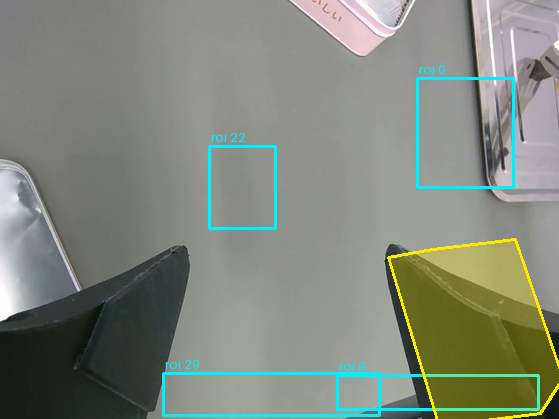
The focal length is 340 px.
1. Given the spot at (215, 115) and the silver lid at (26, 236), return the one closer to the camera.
The silver lid at (26, 236)
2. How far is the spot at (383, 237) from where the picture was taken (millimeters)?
About 392 mm
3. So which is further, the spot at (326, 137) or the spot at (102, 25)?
The spot at (326, 137)
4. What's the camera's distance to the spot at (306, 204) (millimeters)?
About 362 mm
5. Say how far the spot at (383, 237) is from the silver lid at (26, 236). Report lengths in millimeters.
About 344 mm
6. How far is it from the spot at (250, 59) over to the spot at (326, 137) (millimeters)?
About 114 mm
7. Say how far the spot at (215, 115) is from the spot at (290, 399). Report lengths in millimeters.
About 293 mm
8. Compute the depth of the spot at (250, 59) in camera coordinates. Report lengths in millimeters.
About 353 mm
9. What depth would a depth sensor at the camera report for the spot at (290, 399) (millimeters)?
About 340 mm
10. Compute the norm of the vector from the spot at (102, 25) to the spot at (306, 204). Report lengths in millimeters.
About 254 mm
